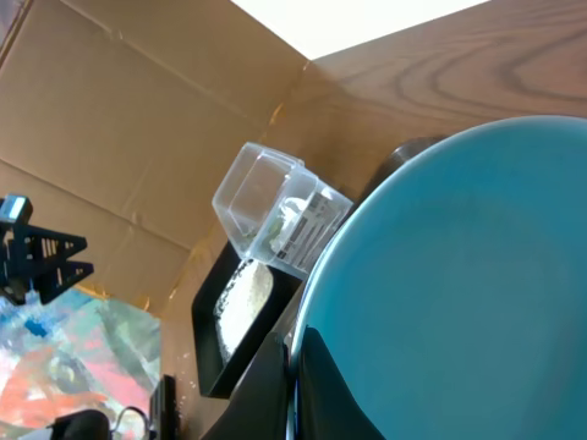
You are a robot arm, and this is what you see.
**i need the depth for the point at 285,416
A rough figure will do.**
About 61 mm

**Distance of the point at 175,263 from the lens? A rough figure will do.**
About 1069 mm

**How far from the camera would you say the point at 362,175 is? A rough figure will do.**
About 517 mm

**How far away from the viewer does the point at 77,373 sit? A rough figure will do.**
About 1076 mm

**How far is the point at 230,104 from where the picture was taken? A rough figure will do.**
About 1009 mm

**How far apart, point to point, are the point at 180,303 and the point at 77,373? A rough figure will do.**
About 405 mm

